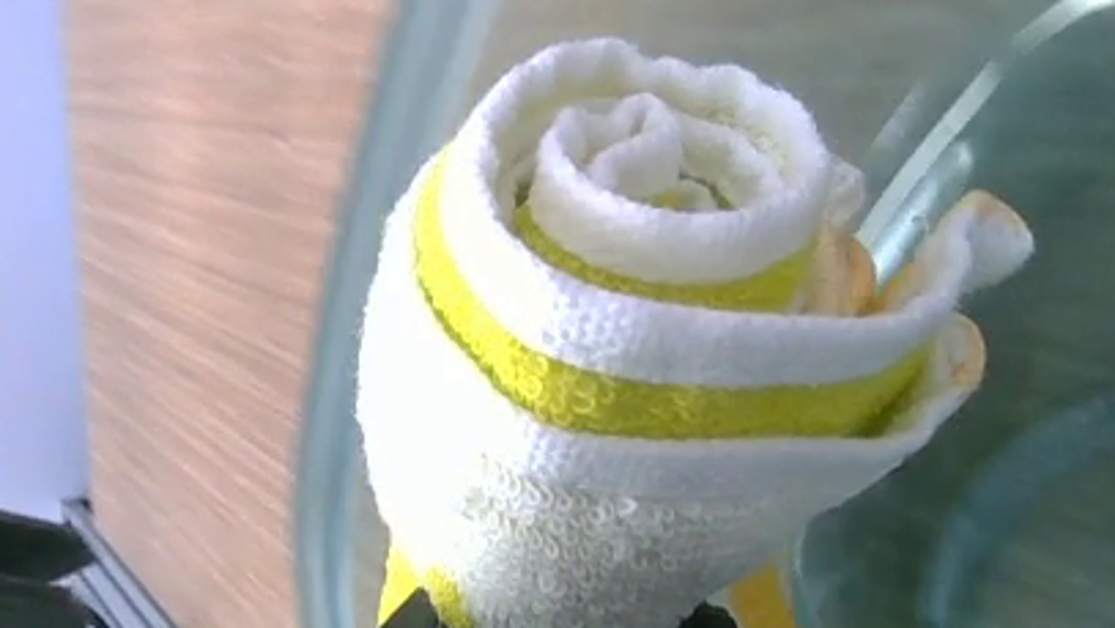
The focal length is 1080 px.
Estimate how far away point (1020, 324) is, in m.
0.176
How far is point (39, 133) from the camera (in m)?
0.687
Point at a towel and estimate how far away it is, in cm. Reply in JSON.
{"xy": [639, 360], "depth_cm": 8.7}
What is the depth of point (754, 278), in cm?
9.3
